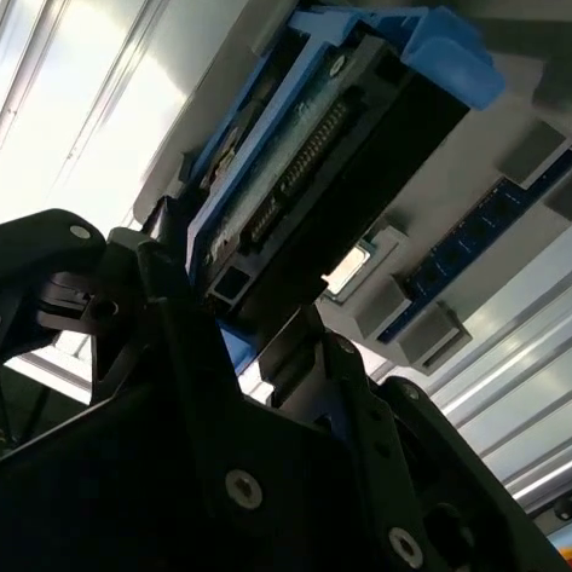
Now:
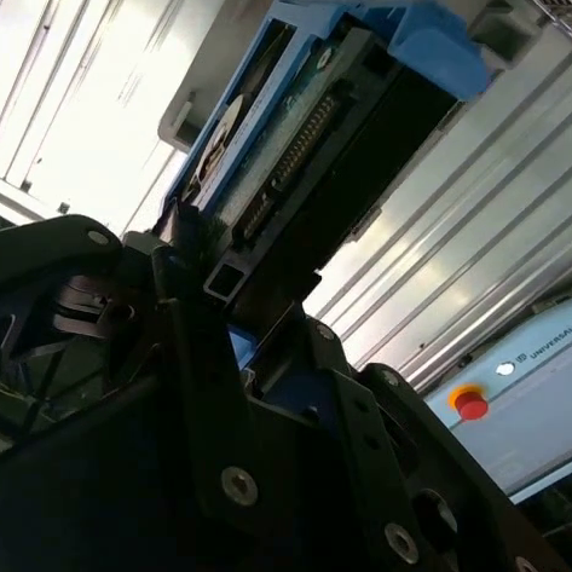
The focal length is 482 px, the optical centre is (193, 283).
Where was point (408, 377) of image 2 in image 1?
hidden
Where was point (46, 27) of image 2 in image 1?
out of view
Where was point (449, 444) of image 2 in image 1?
on the gripper
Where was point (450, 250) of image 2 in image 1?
[557, 369]
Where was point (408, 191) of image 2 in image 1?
[505, 293]
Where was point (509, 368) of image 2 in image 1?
out of view
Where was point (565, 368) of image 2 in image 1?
out of view
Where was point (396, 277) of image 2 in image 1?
[474, 401]
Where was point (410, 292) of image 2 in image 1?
[492, 418]
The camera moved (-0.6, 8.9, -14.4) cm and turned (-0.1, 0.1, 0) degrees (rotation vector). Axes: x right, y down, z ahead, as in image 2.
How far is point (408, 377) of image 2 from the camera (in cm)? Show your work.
Match in image 1: hidden, so can't triangulate
Depth by eye ≈ 54.6 cm
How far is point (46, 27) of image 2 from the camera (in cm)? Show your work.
Match in image 1: out of view, so can't triangulate
Depth by eye ≈ 38.0 cm
